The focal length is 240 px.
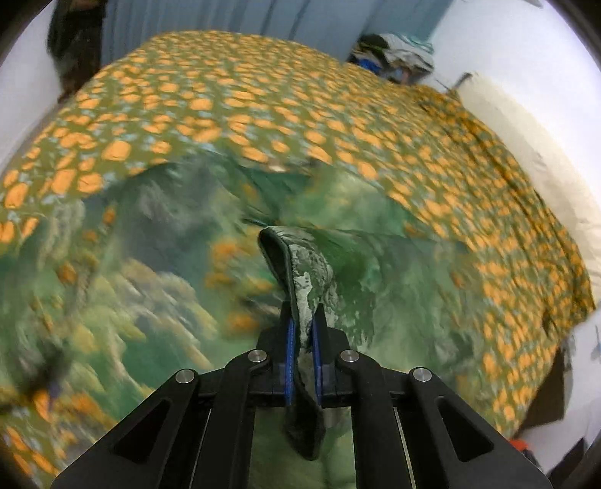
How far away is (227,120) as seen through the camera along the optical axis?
386 mm

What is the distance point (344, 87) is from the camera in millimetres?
761

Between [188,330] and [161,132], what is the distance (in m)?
0.321

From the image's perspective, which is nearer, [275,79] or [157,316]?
[157,316]

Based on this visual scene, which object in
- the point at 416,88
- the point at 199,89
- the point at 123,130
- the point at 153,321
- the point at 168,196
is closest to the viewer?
the point at 153,321

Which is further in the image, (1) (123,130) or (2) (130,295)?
(1) (123,130)

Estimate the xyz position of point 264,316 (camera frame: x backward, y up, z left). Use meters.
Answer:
(-0.208, -0.066, 0.033)

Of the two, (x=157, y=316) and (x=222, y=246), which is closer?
(x=157, y=316)

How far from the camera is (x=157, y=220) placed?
211 mm

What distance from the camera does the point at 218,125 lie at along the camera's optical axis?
367mm

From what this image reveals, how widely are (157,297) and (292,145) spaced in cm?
33.2

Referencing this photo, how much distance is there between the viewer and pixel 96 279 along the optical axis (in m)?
0.158

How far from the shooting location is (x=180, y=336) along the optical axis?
173 mm

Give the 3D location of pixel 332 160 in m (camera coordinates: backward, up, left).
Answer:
(-0.414, 0.155, -0.059)

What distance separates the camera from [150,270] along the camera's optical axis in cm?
18.9

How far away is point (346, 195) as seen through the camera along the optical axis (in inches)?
12.57

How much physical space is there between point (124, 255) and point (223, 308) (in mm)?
112

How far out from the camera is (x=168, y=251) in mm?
205

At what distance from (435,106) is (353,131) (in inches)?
37.18

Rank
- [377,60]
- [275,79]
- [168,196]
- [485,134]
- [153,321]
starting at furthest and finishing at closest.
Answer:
[377,60], [485,134], [275,79], [168,196], [153,321]

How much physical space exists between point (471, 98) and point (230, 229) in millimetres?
1757

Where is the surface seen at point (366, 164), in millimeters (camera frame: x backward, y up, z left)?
(-455, 164, -137)

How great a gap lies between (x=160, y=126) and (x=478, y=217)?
0.841m
